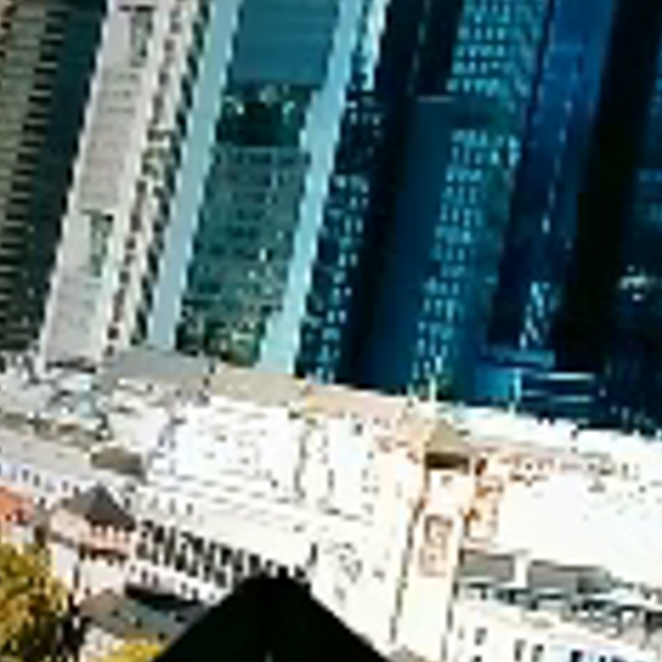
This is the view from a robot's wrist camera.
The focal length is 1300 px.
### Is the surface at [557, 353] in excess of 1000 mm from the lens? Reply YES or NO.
NO

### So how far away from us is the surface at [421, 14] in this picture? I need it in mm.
Its depth is about 459 mm.

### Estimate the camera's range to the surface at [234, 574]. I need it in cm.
About 43.6 cm from the camera.

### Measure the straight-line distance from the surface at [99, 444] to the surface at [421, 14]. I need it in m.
Approximately 0.187 m.

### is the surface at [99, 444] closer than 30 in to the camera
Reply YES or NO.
YES

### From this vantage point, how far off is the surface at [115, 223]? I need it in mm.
Approximately 479 mm.

